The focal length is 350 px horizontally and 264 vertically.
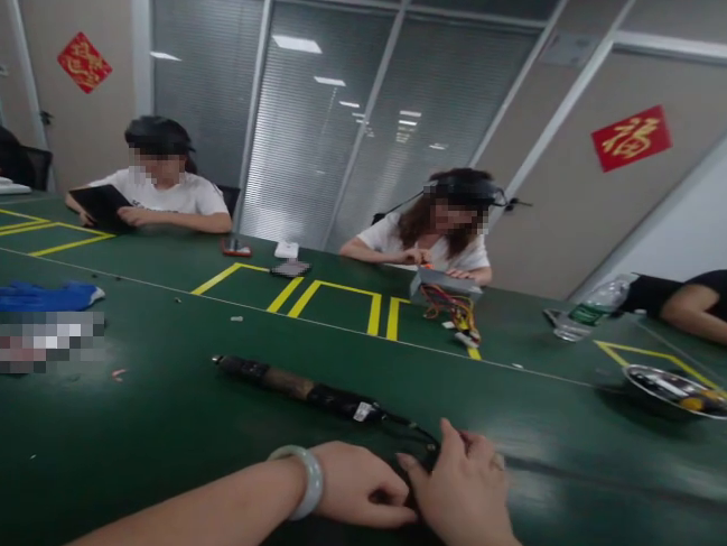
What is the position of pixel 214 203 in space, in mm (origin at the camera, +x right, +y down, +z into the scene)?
(-546, -336, 1252)

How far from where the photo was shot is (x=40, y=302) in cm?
47.9

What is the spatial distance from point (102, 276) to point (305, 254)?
24.08 inches

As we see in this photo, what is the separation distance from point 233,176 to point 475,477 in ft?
21.503

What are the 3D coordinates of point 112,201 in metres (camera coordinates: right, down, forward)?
(-0.774, -0.301, 1.005)

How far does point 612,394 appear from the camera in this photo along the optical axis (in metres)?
0.722

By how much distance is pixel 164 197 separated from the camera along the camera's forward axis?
1264 millimetres

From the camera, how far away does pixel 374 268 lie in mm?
1228

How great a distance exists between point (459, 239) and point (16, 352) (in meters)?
1.288

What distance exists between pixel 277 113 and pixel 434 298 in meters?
2.877

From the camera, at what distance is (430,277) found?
1.000 metres

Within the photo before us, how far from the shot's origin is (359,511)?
26.7 centimetres

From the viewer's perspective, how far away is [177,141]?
3.892ft

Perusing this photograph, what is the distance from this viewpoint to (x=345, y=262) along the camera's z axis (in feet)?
3.921

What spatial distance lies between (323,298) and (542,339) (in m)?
0.601

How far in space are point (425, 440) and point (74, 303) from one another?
0.620 meters

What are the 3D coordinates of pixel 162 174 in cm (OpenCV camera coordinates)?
(-70.1, -45.7, 118.3)

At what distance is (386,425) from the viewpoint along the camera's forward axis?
0.430 metres
